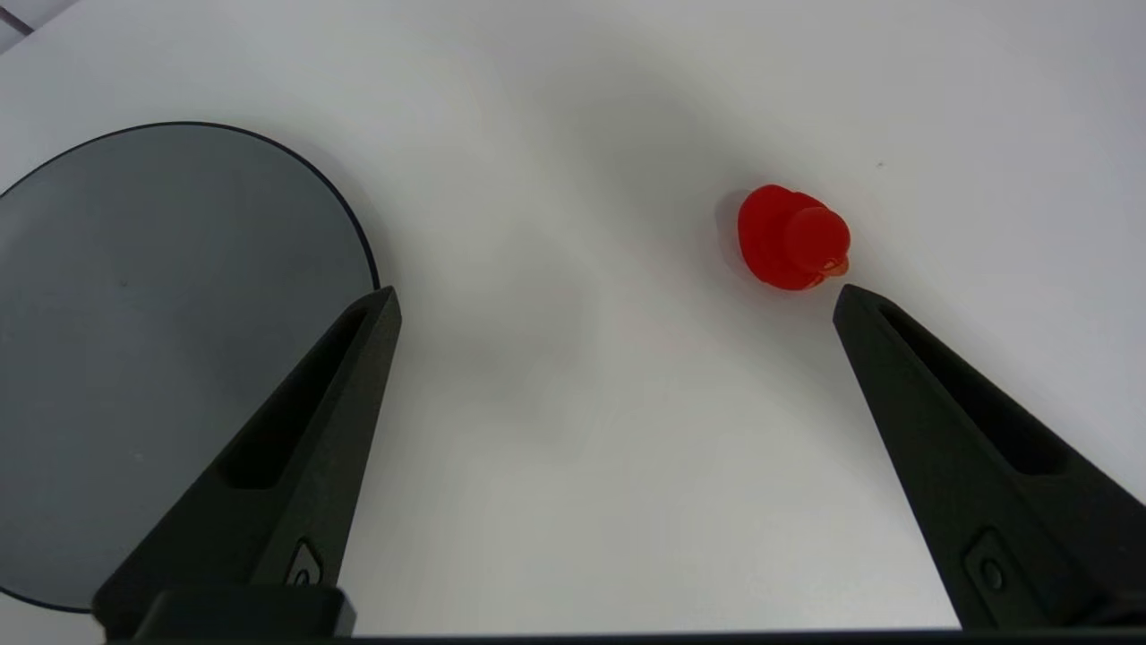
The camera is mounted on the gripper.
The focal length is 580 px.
Query: How wide must the gripper open to fit around the red toy duck?
Result: 4.6 centimeters
Query: How far is it from the red toy duck at (793,236) over to the grey plate at (189,262)?
Result: 29.1 centimeters
Query: Let me know the depth of the red toy duck.
Result: 24.6 centimeters
Query: What distance is the grey plate from the camera at?
Result: 28.8 centimeters
